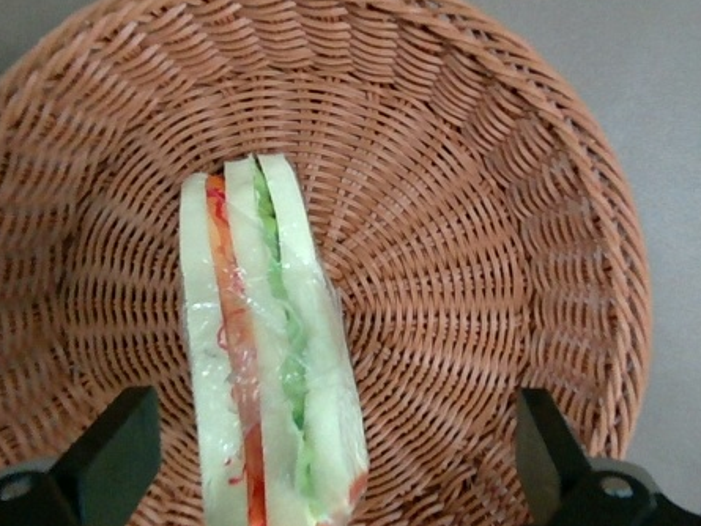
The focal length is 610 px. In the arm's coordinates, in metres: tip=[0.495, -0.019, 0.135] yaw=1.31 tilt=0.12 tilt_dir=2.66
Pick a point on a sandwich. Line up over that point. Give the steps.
Sandwich: pixel (265, 363)
Spot straight below the gripper: (349, 346)
Gap right in the image: about -0.026 m
Gap up in the image: about 0.000 m
Image right, in the arm's axes = (cos(yaw), sin(yaw)) = (cos(1.31), sin(1.31)) = (0.258, 0.966)
Image up, in the arm's axes = (-sin(yaw), cos(yaw)) = (-0.966, 0.258)
Move = gap right * image right + gap up * image up = -0.026 * (0.258, 0.966) + 0.000 * (-0.966, 0.258) = (-0.007, -0.025) m
Target = tip + move = (0.495, -0.019) + (-0.007, -0.025) = (0.488, -0.044) m
Length of the move = sqrt((-0.007)^2 + (-0.025)^2) = 0.026 m
Lined up already (within 0.02 m)? 0.026 >= 0.02, so no
